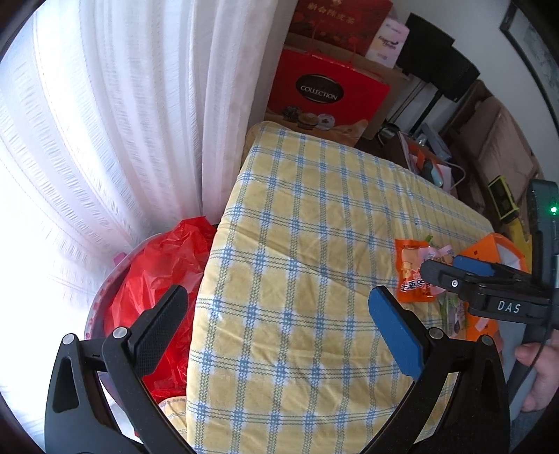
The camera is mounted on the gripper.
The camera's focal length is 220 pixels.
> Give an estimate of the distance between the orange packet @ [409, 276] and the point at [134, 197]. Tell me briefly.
Just about 38 centimeters.
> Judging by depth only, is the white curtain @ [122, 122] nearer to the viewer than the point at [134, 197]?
Yes
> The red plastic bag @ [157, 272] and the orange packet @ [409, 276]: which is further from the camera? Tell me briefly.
My answer is the red plastic bag.
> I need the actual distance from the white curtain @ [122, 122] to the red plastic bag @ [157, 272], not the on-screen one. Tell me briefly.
They're about 19 centimeters apart.
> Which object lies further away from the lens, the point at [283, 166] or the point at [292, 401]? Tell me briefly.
the point at [283, 166]
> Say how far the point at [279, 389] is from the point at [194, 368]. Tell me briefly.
They're about 7 centimeters apart.
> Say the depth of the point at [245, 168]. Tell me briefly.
Somewhere near 24 centimeters.
